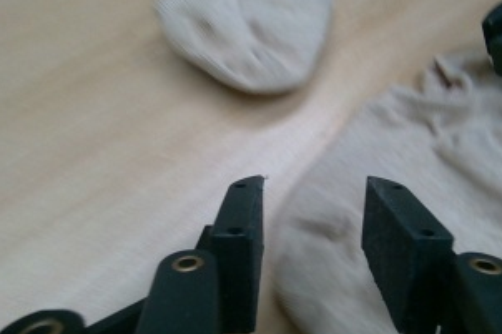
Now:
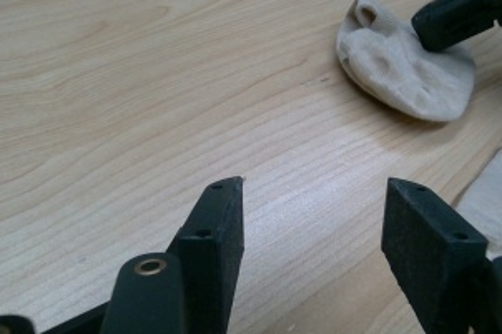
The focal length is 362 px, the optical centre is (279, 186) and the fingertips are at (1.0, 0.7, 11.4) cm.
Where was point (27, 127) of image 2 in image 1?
out of view
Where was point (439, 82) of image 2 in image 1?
[279, 41]
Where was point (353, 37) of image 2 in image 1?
out of view
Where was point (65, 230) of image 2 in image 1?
out of view
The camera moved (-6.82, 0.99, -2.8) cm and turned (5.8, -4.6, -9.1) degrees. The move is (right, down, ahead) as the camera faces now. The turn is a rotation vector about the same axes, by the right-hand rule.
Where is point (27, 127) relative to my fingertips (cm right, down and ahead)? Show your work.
Same point in image 1: out of view, so can't triangulate
Depth ≈ 17.9 cm
Right of the camera ≈ -12.6 cm
Down from the camera ≈ -3.0 cm
From the fingertips = (right, down, depth) - fingertips = (-12.6, -3.0, 17.9) - (1.0, 0.7, 11.4) = (-13.6, -3.7, 6.5) cm
If I closed now, would that point be between the fingertips? no
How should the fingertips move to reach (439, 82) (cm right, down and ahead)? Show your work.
Same point in image 1: (279, 41)
Lens distortion: small
With the camera's turn undone = (279, 41) rotated by (-5.8, 4.6, 9.1) degrees = (327, 85)
Shift in x = 327 - 439 = -112 px
Pixels from centre = 327 - 279 = 48 px
Depth = (focal length × move right - pixels from centre × move ahead) / shift = (362 × (-6.82) - 48 × (-2.8)) / (-112) = (-2468.84 - (-134.4)) / (-112) = -2334.44 / (-112) = 20.8 cm
Right of the camera = (x - centre x) × depth / focal length = (439 - 279) × 20.8 / 362 = 9.2 cm
Down from the camera = (y - centre y) × depth / focal length = (82 - 186) × 20.8 / 362 = -6.0 cm
From the fingertips = (right, down, depth) - fingertips = (9.2, -6.0, 20.8) - (1.0, 0.7, 11.4) = (8.2, -6.7, 9.4) cm
If I closed now, would that point be between the fingertips? no
